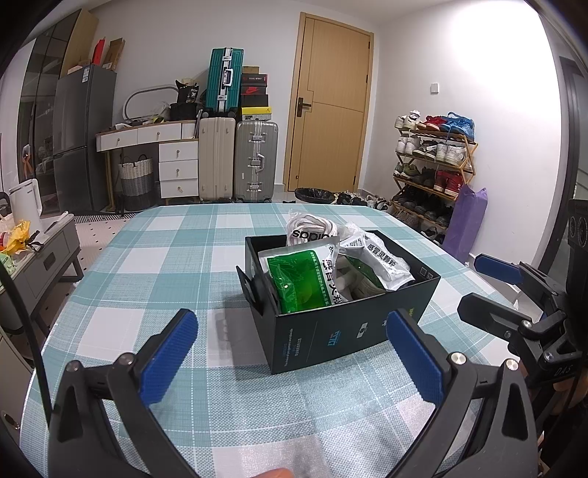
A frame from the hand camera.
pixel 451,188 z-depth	114 centimeters.
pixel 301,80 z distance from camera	175 centimeters.
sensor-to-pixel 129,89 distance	131 centimeters.
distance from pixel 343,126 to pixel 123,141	205 centimeters.
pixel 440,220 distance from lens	128 centimeters.
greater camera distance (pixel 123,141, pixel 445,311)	Pixel 123,141.
